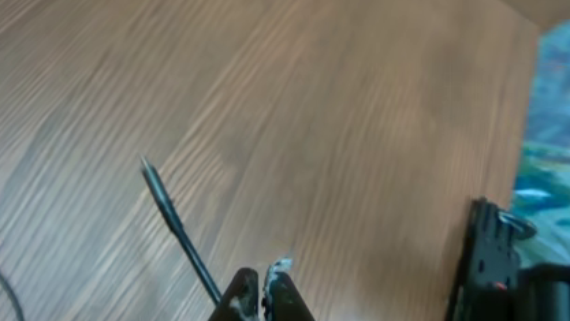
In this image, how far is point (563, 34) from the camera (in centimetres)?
81.5

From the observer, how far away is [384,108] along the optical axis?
1.971 ft

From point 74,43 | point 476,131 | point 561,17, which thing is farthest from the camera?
point 561,17

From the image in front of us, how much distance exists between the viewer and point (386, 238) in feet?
1.762

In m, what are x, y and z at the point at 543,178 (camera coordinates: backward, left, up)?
(-1.162, -0.662, -0.044)

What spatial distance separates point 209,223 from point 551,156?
95.0cm

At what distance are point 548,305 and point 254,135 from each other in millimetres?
324

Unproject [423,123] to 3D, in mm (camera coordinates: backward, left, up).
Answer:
(-617, -190, 52)

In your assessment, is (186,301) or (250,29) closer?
(186,301)

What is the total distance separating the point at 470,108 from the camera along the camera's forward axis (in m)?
0.663

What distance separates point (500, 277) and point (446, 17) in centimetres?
40.6

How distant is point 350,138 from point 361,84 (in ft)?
0.282

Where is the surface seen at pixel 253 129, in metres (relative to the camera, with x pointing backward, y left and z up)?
(-0.516, 0.037, 0.037)

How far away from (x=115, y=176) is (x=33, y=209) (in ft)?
0.258

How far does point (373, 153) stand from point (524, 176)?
808mm

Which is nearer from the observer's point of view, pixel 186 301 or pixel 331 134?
pixel 186 301

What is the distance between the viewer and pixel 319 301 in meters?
0.481

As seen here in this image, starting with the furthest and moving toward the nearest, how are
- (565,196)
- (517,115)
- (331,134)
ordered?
(565,196)
(517,115)
(331,134)

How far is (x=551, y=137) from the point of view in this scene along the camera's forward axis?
3.390 ft

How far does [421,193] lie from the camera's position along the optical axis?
1.894 feet

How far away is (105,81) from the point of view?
467mm

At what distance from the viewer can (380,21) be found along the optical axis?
65.3 cm

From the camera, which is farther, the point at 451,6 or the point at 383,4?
the point at 451,6
